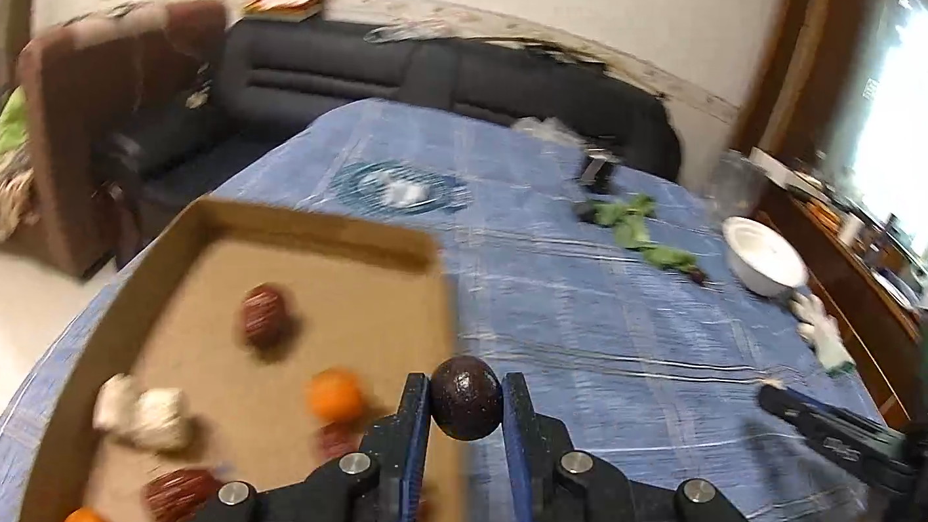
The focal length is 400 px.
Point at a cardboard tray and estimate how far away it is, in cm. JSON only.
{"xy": [311, 232], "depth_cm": 29.8}
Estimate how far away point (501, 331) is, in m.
0.302
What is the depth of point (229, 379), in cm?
20.2
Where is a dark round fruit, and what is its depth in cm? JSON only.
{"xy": [467, 403], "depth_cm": 11.1}
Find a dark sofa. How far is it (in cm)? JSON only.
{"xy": [402, 67], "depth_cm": 123.6}
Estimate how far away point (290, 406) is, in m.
0.203
